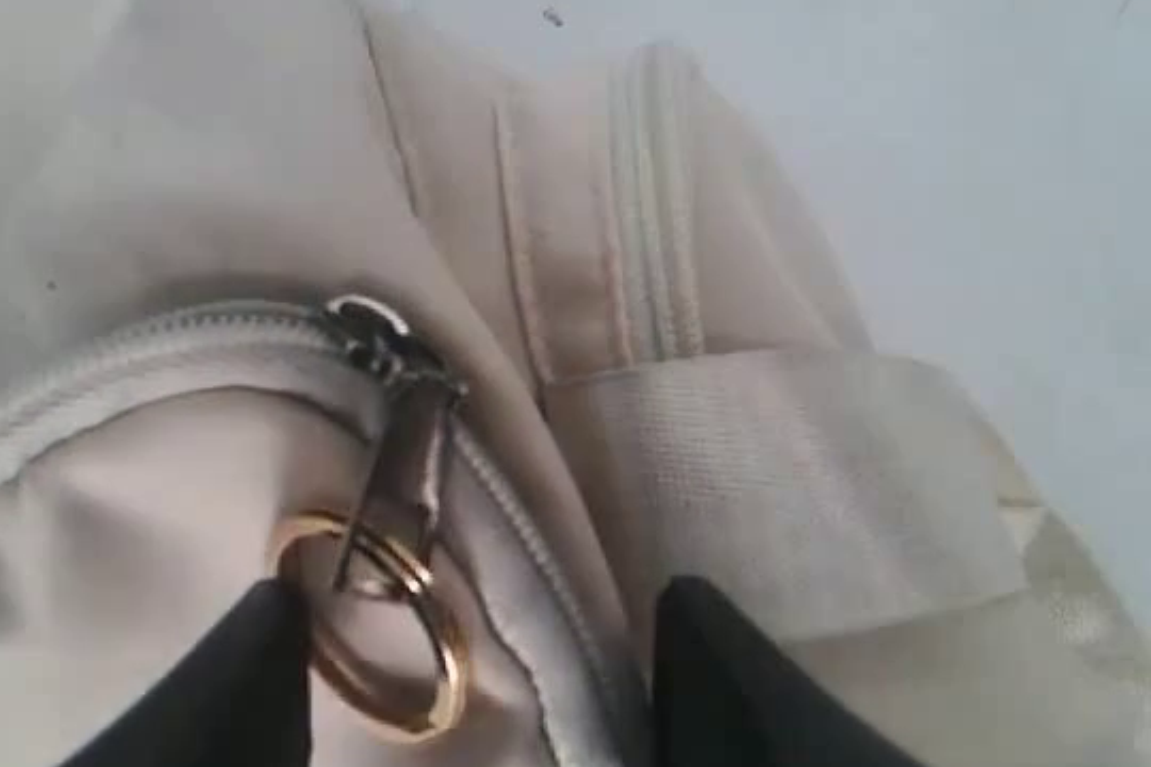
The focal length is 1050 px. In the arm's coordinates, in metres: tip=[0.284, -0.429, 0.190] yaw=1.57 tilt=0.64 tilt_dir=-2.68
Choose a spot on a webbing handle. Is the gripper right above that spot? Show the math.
Webbing handle: at (789, 486)
Going straight down, the gripper lands at: (479, 653)
Offset right in the picture ≈ 0.034 m
Offset up in the picture ≈ 0.020 m
Picture right, in the arm's axes = (cos(yaw), sin(yaw)) = (cos(1.57), sin(1.57)) = (0.001, 1.000)
Picture up, in the arm's axes = (-sin(yaw), cos(yaw)) = (-1.000, 0.001)
Move = offset right × picture right + offset up × picture up = 0.034 × (0.001, 1.000) + 0.020 × (-1.000, 0.001) = (-0.020, 0.034) m
New position = tip + move = (0.284, -0.429) + (-0.020, 0.034) = (0.264, -0.395) m
Length of the move = √((-0.020)² + 0.034²) = 0.039 m
Lined up (within 0.02 m)? 0.039 ≥ 0.02, so no
